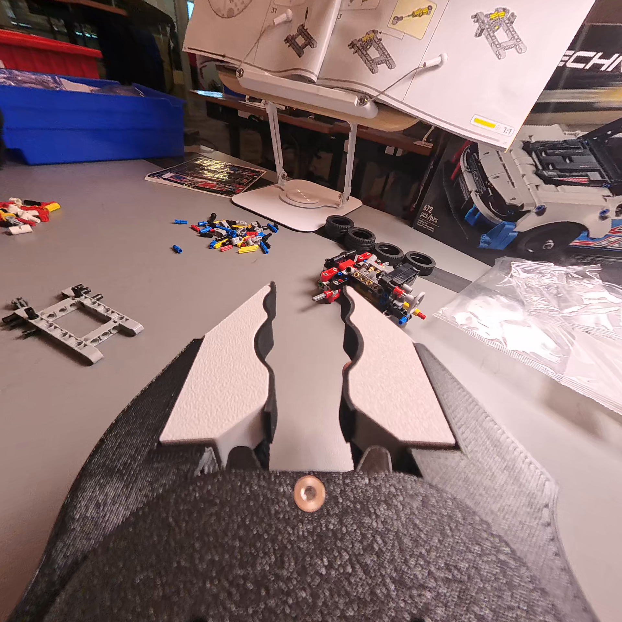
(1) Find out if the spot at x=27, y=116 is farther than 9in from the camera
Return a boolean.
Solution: True
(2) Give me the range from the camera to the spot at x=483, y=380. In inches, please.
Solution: The spot at x=483, y=380 sits 9.1in from the camera.
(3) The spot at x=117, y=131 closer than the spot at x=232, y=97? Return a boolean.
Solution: True
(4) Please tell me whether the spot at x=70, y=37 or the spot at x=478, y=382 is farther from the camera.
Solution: In this photo, of the spot at x=70, y=37 and the spot at x=478, y=382, the more distant one is the spot at x=70, y=37.
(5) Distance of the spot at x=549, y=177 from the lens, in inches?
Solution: The spot at x=549, y=177 is at a depth of 12.8in.
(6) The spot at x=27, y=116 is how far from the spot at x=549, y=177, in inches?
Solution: The straight-line distance between the spot at x=549, y=177 and the spot at x=27, y=116 is 28.9in.
